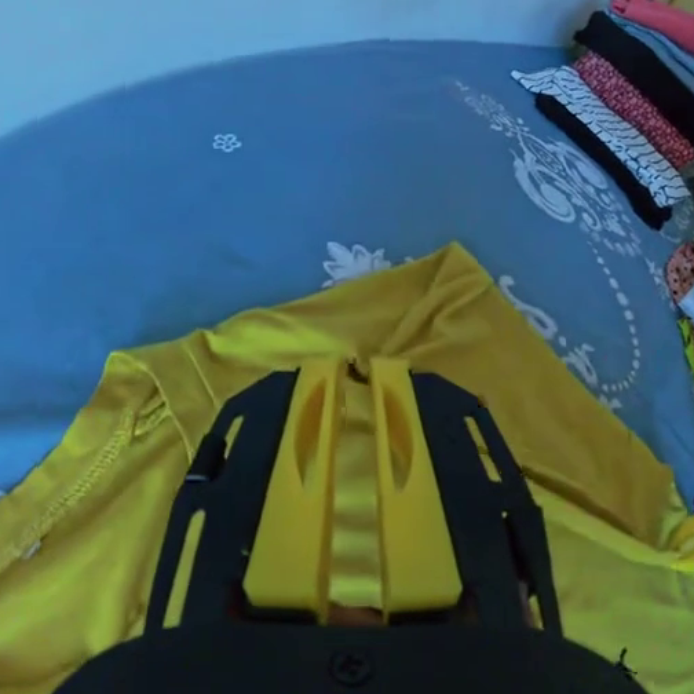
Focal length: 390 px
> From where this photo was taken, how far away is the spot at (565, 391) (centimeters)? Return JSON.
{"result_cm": 33.8}
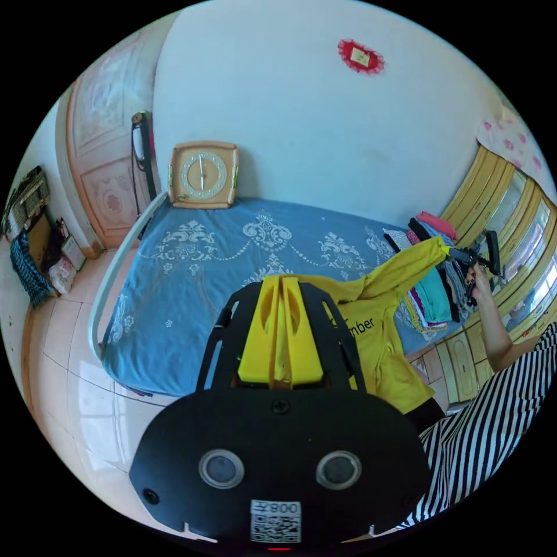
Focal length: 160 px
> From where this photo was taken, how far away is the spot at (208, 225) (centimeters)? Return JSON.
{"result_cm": 91.0}
